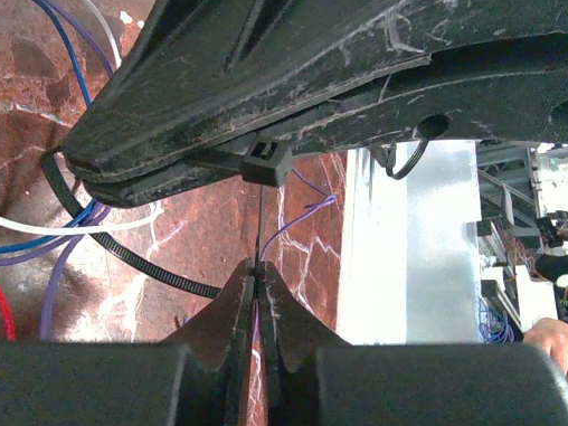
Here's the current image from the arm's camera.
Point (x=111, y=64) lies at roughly 174 mm from the camera.
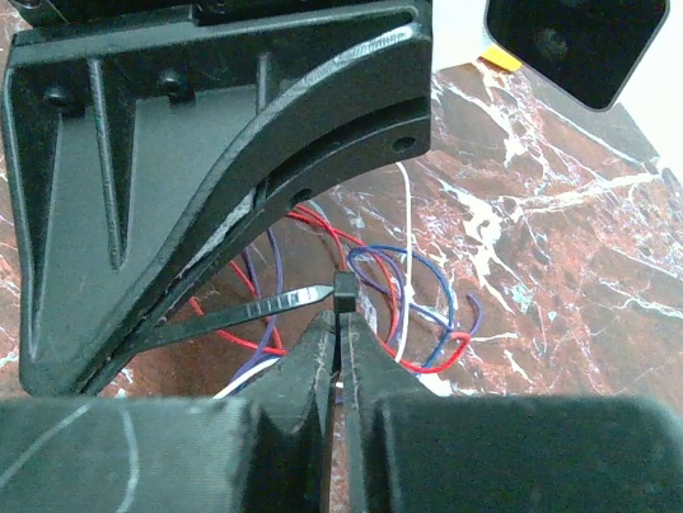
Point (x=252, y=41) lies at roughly 110 mm from the camera.
